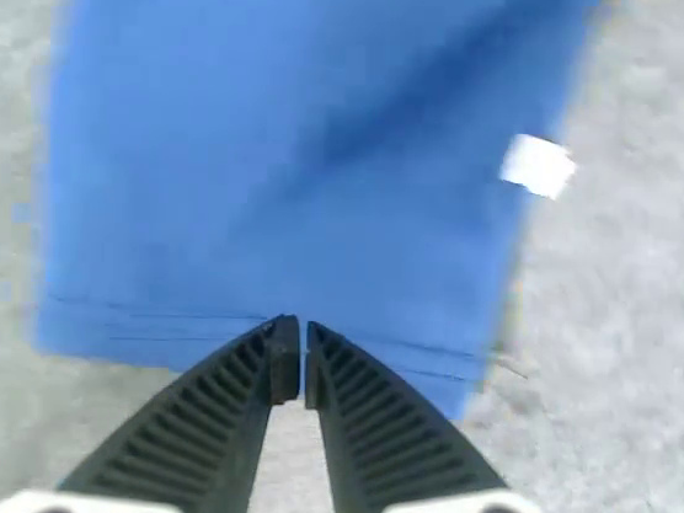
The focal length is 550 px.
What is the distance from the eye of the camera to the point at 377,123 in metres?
0.202

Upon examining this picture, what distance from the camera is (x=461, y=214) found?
0.702 ft

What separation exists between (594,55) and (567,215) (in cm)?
6.2

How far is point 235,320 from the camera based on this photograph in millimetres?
207

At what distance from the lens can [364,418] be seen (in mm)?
100

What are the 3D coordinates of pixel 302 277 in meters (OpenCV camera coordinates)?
(-0.015, 0.008, 0.209)

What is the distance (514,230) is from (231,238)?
110 mm

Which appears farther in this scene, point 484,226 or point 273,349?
point 484,226

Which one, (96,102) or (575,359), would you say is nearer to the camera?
(96,102)

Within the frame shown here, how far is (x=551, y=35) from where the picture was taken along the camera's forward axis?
203 mm

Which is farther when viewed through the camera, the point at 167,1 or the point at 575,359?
the point at 575,359

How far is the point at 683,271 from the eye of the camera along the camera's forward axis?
0.240 metres

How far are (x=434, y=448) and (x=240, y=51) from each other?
0.497ft

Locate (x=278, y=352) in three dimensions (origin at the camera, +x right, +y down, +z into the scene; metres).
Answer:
(-0.014, 0.021, 0.121)

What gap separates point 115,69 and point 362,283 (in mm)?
116

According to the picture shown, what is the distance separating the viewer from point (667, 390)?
10.07 inches

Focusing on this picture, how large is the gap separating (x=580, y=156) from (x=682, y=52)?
0.055 metres

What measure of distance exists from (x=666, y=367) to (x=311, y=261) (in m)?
0.170

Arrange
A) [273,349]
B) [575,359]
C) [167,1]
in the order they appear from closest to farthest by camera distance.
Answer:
[273,349] → [167,1] → [575,359]

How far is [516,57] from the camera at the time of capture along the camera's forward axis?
203 mm

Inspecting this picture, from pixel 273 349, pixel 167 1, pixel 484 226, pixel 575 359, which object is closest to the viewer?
pixel 273 349

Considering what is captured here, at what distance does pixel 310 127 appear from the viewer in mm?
200

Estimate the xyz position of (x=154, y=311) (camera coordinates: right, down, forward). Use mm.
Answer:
(-68, 20, 201)
